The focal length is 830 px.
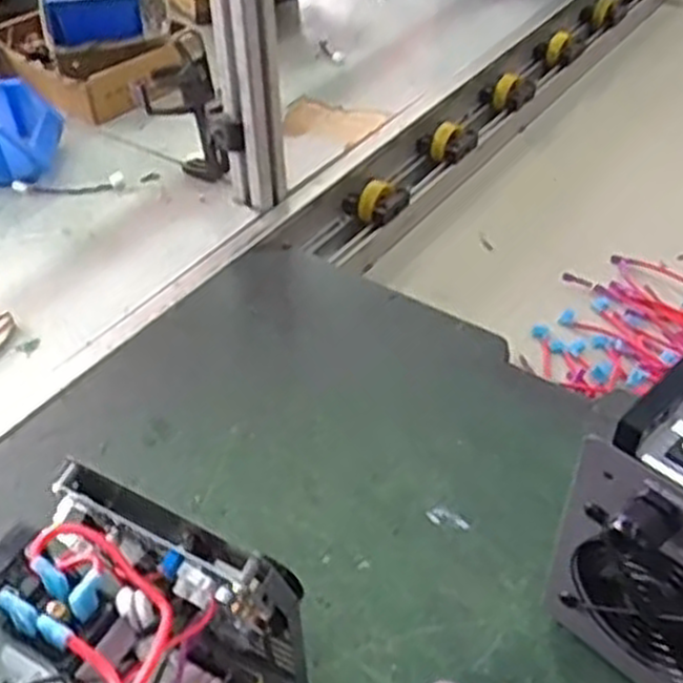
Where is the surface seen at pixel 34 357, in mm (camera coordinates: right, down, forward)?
(-250, 13, 670)

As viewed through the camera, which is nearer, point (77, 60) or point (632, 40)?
point (77, 60)

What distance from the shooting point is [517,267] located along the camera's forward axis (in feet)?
2.88

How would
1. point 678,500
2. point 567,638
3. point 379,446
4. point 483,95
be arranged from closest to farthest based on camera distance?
1. point 678,500
2. point 567,638
3. point 379,446
4. point 483,95

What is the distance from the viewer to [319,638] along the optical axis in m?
0.49

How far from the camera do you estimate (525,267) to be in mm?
875

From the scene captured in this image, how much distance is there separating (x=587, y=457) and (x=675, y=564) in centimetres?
6.0

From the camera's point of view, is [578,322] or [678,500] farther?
[578,322]

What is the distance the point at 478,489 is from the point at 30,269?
0.45 m

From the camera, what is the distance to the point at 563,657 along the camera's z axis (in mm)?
480

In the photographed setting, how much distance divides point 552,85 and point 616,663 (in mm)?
821

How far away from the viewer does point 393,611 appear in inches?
19.99

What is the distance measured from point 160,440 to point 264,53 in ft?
1.14

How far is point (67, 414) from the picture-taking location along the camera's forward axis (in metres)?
0.62

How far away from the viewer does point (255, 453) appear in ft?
1.96

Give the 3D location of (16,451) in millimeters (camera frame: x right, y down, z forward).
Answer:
(-235, 79, 595)

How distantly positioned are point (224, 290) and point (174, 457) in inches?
7.38

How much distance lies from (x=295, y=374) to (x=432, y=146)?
432mm

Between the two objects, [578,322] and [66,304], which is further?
[578,322]

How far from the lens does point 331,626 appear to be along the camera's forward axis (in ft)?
1.64

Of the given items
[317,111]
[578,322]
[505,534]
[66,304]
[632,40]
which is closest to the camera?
[505,534]

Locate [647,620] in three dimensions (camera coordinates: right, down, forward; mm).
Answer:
(151, 138, 417)

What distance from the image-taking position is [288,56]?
3.463 feet
